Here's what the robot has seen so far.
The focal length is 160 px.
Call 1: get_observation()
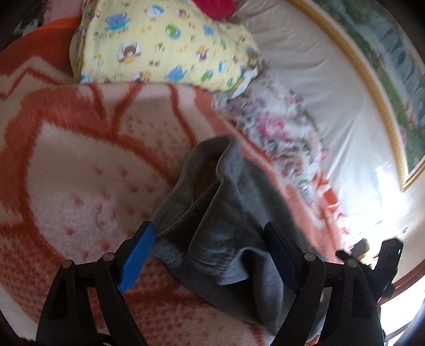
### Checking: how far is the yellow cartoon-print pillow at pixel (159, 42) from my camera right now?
16 centimetres

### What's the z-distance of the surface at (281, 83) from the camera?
40 centimetres

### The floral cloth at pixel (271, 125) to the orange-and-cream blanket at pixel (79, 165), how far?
41 centimetres

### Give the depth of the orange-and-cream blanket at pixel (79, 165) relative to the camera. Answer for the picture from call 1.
12 centimetres

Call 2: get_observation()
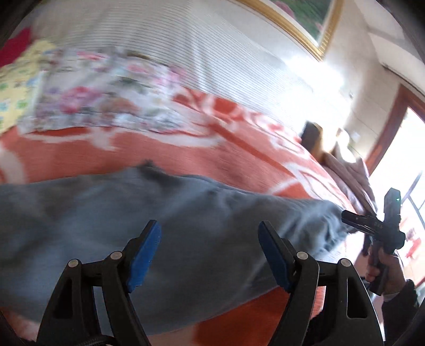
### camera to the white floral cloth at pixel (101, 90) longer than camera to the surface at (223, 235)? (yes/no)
yes

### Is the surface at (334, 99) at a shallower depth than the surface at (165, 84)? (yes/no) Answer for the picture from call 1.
no

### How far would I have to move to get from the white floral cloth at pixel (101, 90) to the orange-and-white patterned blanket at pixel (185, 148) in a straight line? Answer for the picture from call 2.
26 centimetres

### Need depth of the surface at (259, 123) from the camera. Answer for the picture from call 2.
71 centimetres

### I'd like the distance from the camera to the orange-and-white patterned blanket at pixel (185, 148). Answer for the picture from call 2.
36 centimetres

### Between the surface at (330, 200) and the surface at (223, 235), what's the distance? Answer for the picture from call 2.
49 centimetres

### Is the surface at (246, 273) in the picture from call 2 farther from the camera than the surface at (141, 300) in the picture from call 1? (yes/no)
yes

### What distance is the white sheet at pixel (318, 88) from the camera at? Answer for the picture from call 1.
42 centimetres

